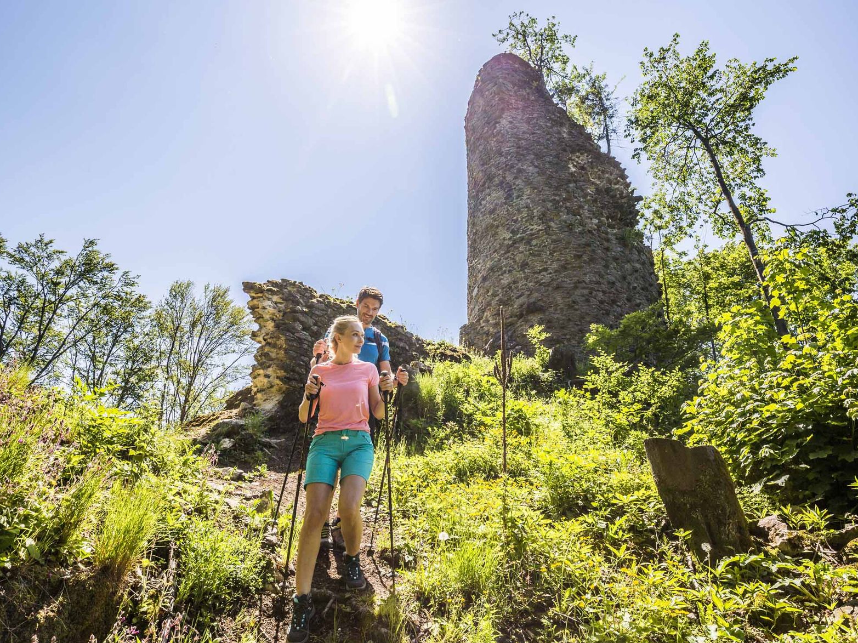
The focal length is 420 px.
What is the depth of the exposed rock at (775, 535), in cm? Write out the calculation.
Opposite edges: (760, 519), (802, 552)
True size: about 37.4 cm
Apparent size = sqrt((802 - 760)^2 + (552 - 519)^2) = 53 px
Distance from the camera = focal length * true size / apparent size = 420 * 37.4 / 53 = 296.4 cm
